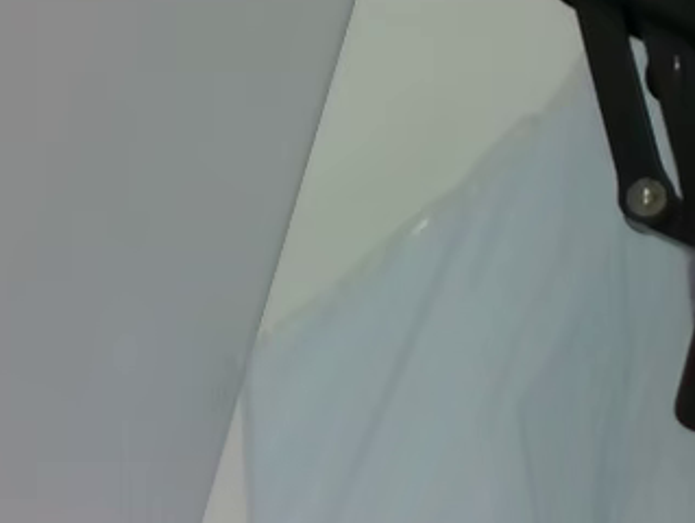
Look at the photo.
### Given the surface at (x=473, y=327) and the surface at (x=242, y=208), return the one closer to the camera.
the surface at (x=473, y=327)

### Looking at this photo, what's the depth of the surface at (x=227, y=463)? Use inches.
approximately 18.9 inches

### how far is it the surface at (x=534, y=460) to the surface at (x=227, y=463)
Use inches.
approximately 6.0 inches

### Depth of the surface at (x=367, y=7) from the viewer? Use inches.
approximately 23.9 inches

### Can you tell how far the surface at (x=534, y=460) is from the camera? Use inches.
approximately 14.3 inches

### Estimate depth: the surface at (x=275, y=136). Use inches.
approximately 21.8 inches

